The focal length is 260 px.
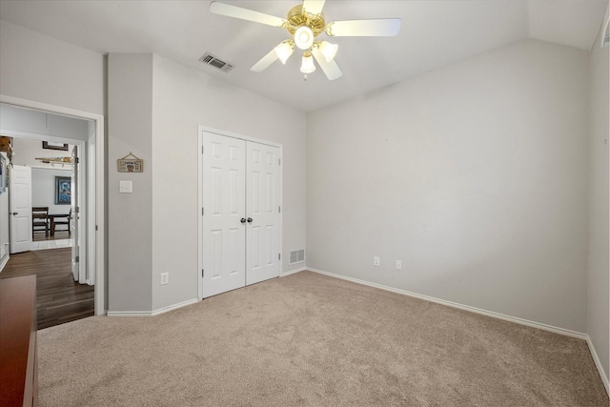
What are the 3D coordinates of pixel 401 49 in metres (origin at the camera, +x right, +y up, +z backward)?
(0.97, 1.54, -2.57)

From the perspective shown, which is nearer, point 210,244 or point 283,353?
point 283,353

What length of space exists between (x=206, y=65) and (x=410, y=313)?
350 cm

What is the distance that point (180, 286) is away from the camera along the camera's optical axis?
288cm

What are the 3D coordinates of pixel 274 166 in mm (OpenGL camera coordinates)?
(-471, 565, -3904)

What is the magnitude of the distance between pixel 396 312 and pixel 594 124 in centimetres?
231

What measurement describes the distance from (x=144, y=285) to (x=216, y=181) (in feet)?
4.52

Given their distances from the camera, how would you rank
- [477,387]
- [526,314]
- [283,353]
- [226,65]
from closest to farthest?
[477,387] < [283,353] < [526,314] < [226,65]

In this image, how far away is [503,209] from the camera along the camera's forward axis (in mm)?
2543

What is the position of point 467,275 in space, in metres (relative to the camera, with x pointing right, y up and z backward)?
(1.75, -0.78, -2.77)

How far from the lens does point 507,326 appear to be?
7.89ft

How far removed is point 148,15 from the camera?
2117 millimetres

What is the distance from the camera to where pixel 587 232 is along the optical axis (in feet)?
7.08

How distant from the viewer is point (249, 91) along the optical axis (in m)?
3.54

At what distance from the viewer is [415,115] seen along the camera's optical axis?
10.3 ft

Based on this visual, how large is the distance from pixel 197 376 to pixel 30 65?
2.97m

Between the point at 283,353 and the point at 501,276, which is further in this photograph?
the point at 501,276

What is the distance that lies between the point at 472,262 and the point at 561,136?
139cm

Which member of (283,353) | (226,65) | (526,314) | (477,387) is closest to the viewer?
(477,387)

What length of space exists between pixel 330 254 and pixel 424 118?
7.56 feet

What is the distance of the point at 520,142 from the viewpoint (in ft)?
8.05

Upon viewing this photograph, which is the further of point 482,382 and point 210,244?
point 210,244

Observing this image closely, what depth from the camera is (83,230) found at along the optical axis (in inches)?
141
